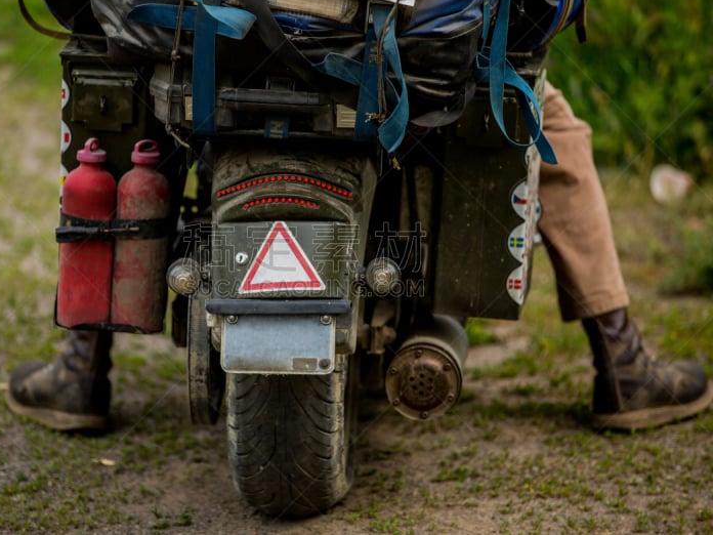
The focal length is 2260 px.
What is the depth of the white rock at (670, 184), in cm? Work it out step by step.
Edges: (649, 184), (692, 184)
True size ≈ 23.6 cm
Size in pixels = 692 − 649 = 43 px
Depth = focal length × true size ÷ size in pixels = 2260 × 23.6 ÷ 43 = 1240.4 cm
